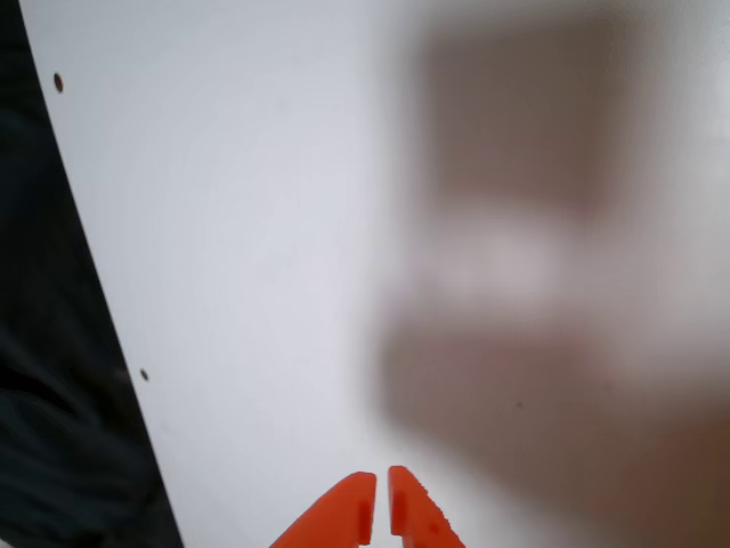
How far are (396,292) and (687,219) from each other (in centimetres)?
6.4

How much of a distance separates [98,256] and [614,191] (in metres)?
0.212

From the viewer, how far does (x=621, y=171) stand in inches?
2.89

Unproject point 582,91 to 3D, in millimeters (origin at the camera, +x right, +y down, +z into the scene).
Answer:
(40, -34, 73)

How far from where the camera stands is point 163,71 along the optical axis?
0.126 m

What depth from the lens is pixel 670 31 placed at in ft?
0.207

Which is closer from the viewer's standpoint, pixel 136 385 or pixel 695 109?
pixel 695 109

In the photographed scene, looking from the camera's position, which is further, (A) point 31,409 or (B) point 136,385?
(A) point 31,409

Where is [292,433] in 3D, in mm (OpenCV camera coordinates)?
(-28, 62, 160)

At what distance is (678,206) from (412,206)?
5.2cm

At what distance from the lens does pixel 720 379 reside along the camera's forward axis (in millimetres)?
76

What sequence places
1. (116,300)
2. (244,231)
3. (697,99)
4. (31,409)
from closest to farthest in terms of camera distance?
(697,99) → (244,231) → (116,300) → (31,409)

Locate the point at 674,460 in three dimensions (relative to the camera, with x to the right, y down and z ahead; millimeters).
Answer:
(68, 40, 86)

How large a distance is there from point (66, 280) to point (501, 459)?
30.8 cm

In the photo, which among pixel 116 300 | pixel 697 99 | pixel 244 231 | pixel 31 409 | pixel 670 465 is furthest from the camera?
pixel 31 409

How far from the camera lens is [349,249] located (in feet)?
0.370

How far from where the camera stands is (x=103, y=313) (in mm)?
297

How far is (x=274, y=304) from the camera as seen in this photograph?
0.138m

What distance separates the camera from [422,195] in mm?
95

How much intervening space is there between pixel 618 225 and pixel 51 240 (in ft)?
1.071

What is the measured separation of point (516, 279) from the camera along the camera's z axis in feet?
0.297

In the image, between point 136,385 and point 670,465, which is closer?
point 670,465

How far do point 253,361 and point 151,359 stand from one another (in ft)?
0.263
